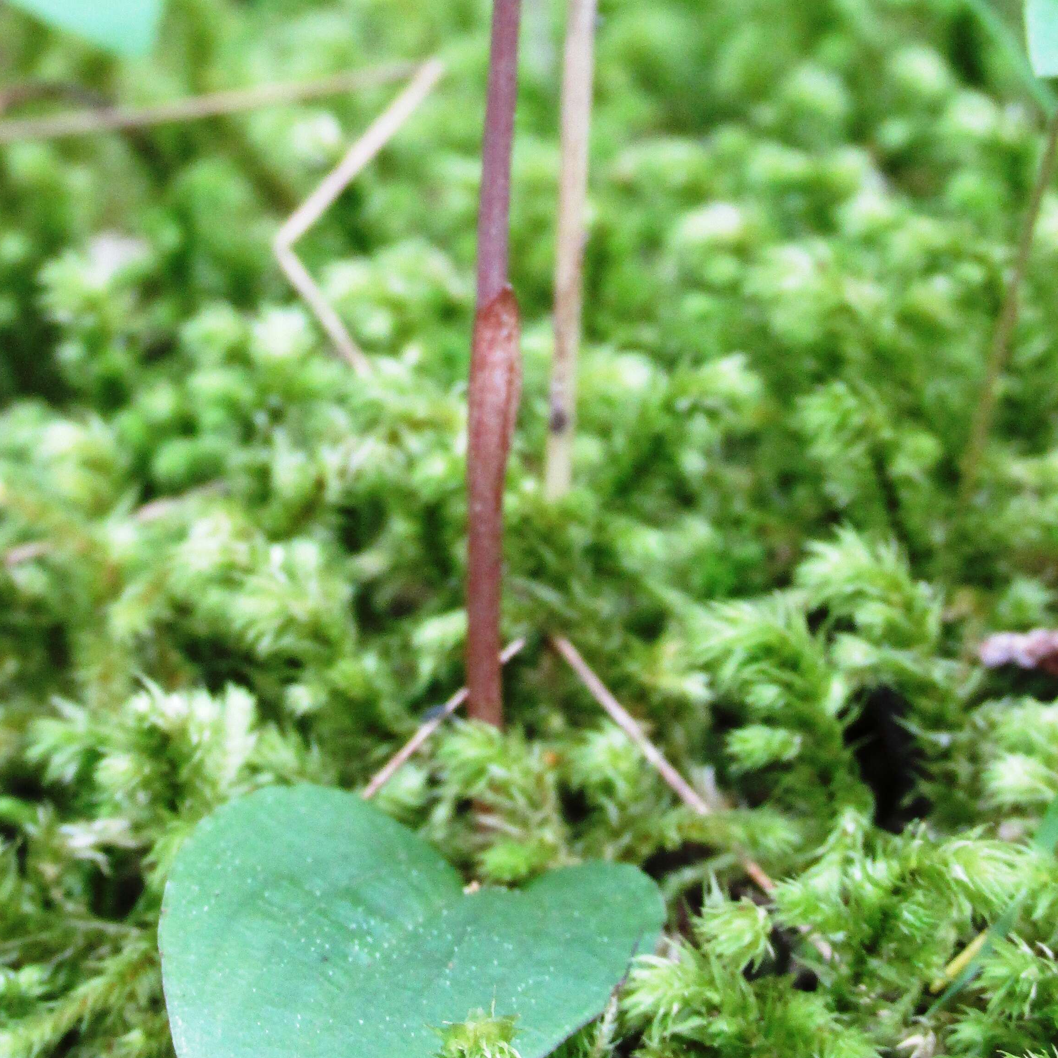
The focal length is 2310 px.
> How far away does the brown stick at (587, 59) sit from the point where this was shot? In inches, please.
Roughly 8.8 inches
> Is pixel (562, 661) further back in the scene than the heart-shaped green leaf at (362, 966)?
Yes
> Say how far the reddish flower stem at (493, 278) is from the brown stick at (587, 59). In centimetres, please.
Roughly 3.1 centimetres
